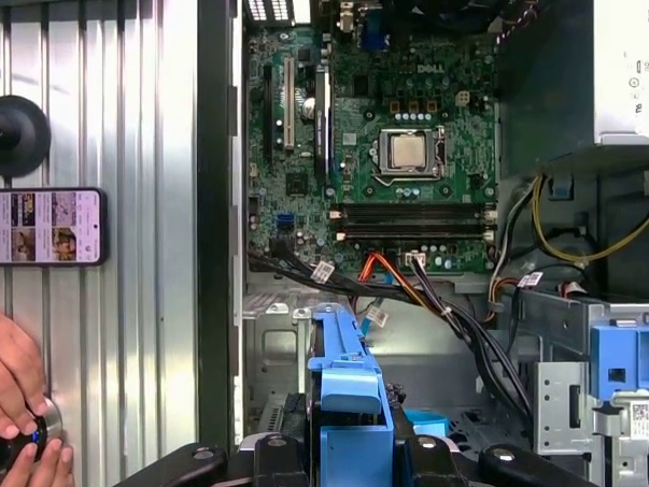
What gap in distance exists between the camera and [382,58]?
42.1 centimetres

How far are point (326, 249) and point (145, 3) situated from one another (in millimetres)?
317

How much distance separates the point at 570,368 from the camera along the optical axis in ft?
0.900

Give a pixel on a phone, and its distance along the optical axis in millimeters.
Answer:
[38, 226], 422 millimeters

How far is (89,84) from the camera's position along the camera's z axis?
1.425 ft

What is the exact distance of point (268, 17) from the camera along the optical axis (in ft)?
1.324

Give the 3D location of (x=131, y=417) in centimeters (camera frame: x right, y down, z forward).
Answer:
(-20.1, 18.2, 43.6)

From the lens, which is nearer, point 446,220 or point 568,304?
point 568,304

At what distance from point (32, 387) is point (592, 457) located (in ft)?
1.574

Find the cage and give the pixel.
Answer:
[563, 402]

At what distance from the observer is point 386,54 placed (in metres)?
0.422

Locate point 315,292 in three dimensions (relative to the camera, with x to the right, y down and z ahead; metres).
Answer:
(-0.008, 0.046, 0.396)

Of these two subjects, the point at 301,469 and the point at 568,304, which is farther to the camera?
the point at 568,304

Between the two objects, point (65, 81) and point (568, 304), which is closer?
point (568, 304)

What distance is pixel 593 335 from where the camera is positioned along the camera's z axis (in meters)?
0.272

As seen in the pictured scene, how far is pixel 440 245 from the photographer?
1.368ft

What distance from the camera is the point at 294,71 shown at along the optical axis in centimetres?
41.7

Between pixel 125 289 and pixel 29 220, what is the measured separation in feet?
0.385

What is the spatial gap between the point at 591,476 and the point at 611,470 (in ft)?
0.045
